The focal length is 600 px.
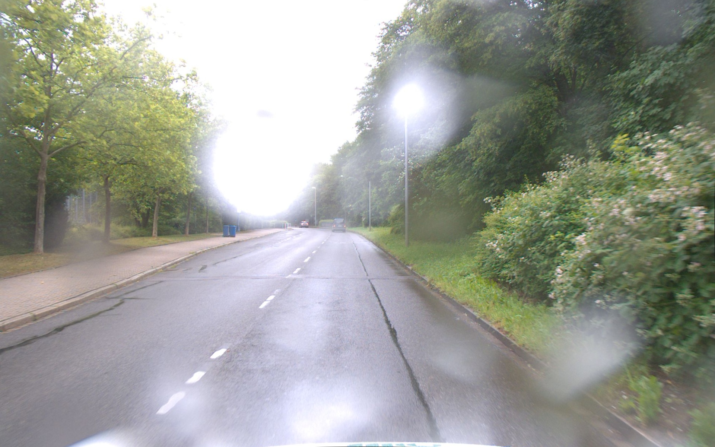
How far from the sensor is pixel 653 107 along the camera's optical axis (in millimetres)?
13040

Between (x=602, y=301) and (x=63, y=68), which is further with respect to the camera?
(x=63, y=68)

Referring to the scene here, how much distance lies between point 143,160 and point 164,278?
1211 cm

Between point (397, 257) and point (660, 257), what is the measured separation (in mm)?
18789

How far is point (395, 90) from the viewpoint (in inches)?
847

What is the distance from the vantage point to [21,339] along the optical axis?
816cm

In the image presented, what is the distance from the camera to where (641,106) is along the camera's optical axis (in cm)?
1259

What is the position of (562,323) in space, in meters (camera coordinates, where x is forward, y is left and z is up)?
(7.40, -2.45, -1.21)

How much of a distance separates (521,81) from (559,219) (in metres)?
12.4

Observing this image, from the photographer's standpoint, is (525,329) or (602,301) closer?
(602,301)

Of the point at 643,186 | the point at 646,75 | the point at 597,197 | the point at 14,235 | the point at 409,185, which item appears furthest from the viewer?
the point at 409,185

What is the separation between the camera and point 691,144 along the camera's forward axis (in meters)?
5.81

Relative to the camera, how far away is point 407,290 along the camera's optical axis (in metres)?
13.2

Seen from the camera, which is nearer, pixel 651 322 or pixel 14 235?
pixel 651 322

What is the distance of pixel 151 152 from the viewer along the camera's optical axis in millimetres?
23739

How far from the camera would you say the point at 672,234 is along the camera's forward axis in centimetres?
506

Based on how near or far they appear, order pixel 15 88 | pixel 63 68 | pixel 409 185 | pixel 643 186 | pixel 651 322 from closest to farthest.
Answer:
1. pixel 651 322
2. pixel 643 186
3. pixel 15 88
4. pixel 63 68
5. pixel 409 185

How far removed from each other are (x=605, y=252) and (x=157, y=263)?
18557 mm

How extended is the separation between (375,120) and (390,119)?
4.08 m

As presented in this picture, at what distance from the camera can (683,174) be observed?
523cm

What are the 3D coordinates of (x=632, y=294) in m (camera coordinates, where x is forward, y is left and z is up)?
(5.50, -2.46, -0.65)

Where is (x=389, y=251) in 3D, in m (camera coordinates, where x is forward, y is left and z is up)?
(28.51, -1.25, -1.44)

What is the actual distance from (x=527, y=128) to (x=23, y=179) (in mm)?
18056
